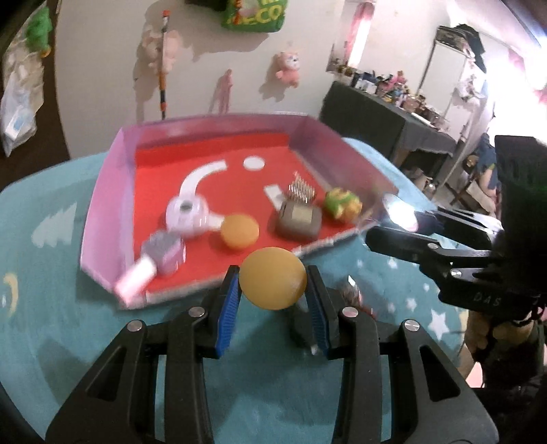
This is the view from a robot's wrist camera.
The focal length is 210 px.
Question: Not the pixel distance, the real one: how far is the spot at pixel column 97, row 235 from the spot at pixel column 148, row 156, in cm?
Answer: Taking depth into account, the spot at pixel column 97, row 235 and the spot at pixel column 148, row 156 are 17.1 centimetres apart.

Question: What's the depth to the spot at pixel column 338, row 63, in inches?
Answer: The z-distance from the camera to the spot at pixel column 338, row 63 is 45.9 inches.

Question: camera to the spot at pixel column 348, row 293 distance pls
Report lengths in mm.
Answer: Relative to the camera, the spot at pixel column 348, row 293 sits at a depth of 168 millimetres.

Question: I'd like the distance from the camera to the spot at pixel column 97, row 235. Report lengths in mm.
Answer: Along the camera's viewing axis, the spot at pixel column 97, row 235 is 124 millimetres out.

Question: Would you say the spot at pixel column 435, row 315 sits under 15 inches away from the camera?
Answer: yes

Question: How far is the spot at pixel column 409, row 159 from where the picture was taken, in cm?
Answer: In this image, the depth of the spot at pixel column 409, row 159 is roughly 179.8 centimetres.

